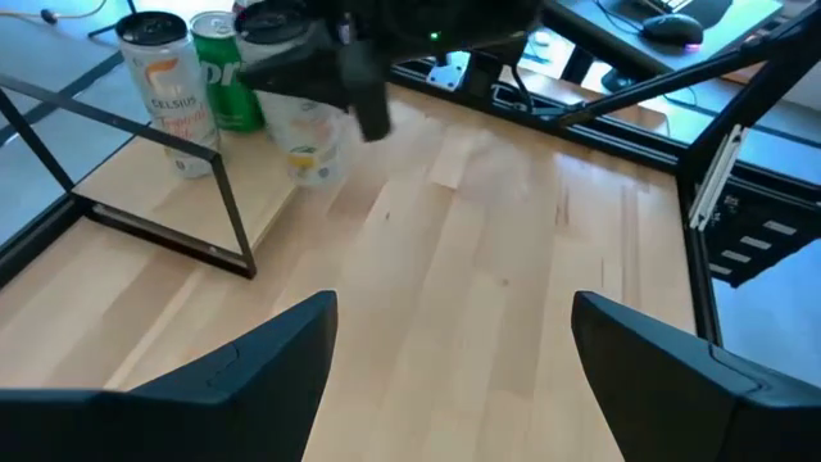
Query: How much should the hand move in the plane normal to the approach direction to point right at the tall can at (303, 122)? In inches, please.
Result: 3.9 in to the left; 1.1 in up
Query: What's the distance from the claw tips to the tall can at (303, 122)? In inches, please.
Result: Approximately 10.5 in
